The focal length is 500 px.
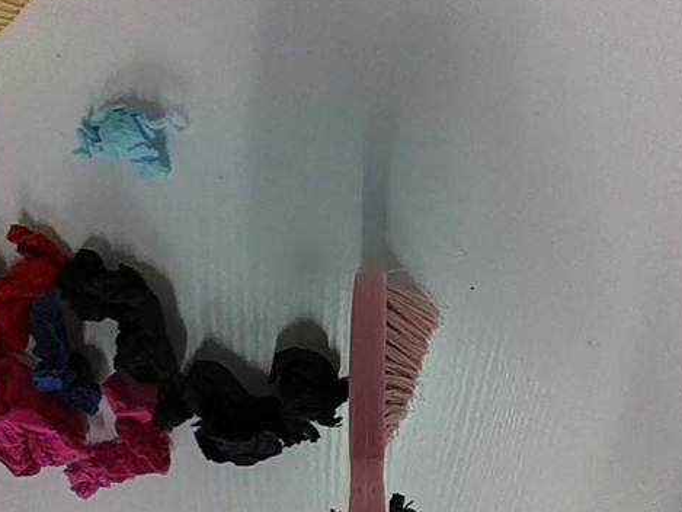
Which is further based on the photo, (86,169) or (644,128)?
(86,169)

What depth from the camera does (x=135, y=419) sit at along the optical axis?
0.740ft

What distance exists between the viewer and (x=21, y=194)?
22.4 centimetres

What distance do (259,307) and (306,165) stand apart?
0.068 m

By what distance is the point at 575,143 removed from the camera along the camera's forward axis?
20.1 centimetres

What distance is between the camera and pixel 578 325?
0.216m

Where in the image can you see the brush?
(384,354)

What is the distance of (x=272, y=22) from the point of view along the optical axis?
0.201 m

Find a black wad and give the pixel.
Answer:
(306, 384)

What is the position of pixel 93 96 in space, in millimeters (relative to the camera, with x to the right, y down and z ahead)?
(-119, -77, 212)

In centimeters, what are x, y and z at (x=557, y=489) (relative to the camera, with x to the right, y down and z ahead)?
(11.8, 12.7, 23.4)

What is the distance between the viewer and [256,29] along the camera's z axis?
20.2 cm

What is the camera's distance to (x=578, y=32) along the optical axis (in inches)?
7.55

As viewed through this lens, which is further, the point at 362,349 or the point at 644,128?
the point at 644,128

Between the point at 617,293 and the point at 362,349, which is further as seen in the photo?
the point at 617,293

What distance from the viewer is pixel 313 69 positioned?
204mm

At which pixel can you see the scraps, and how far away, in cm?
(73,368), 22.3 cm

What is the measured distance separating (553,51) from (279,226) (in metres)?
0.144

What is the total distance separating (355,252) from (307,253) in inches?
0.83

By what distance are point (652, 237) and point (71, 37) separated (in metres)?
0.297
